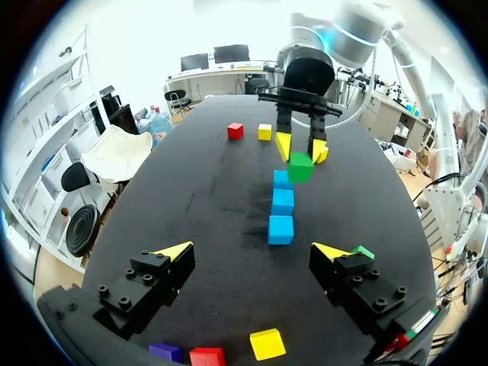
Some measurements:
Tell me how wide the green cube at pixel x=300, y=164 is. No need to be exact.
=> 0.03 m.
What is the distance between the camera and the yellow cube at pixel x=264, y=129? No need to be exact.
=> 0.37 m.
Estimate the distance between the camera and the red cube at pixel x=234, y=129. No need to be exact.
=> 0.37 m.
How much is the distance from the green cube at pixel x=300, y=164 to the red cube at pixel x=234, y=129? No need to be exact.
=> 0.23 m.
